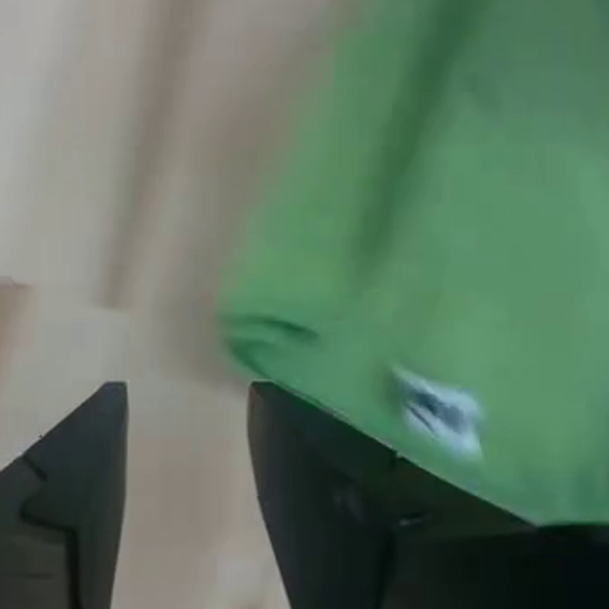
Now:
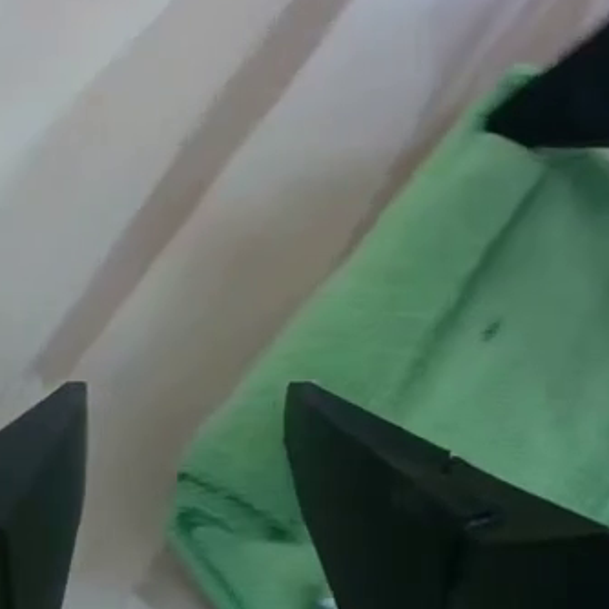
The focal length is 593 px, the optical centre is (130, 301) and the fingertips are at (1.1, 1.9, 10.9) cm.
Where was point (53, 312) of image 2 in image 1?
[96, 250]
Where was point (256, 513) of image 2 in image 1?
[297, 329]
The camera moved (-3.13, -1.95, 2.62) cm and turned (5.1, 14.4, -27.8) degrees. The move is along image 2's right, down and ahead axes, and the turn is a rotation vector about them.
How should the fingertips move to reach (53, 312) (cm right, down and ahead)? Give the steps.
Match in image 1: (96, 250)
Lens distortion: small
Corrected for the turn = (96, 250) rotated by (-5.1, -14.4, 27.8) degrees = (-36, 253)
Parallax in x = -36 - 53 = -89 px
Pixels from centre = -36 - 130 = -166 px
Depth = (focal length * move right - pixels from centre * move ahead) / parallax = (593 * (-3.13) - (-166) * 2.62) / (-89) = (-1856.09 - (-434.92)) / (-89) = -1421.17 / (-89) = 16.0 cm
Right of the camera = (x - centre x) * depth / focal length = (53 - 130) * 16.0 / 593 = -2.1 cm
Down from the camera = (y - centre y) * depth / focal length = (312 - 301) * 16.0 / 593 = 0.3 cm
Offset = (right, down, depth) - fingertips = (-2.1, 0.3, 16.0) - (1.1, 1.9, 10.9) = (-3.2, -1.6, 5.1) cm
Between the fingers? no
